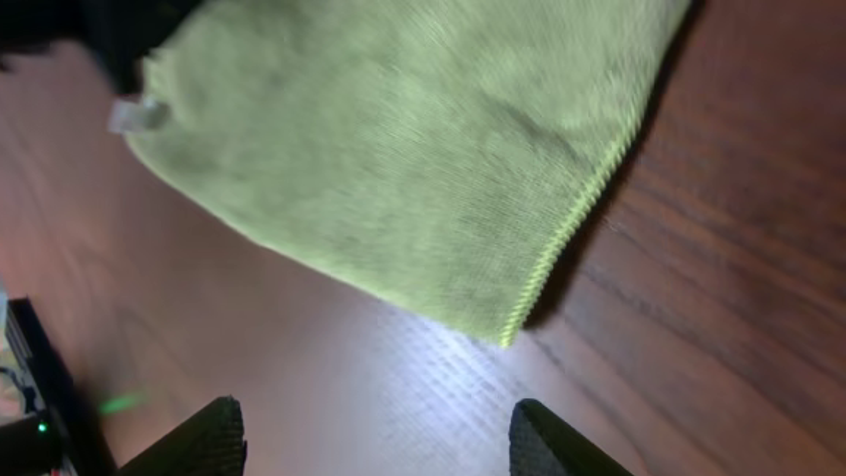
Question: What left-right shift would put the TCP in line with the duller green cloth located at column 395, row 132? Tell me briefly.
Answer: Something like 0.9 cm right.

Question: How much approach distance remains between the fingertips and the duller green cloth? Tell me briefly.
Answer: Something like 13.2 cm.

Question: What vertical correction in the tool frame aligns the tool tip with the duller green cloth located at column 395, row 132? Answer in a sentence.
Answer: It's 3.8 cm up.

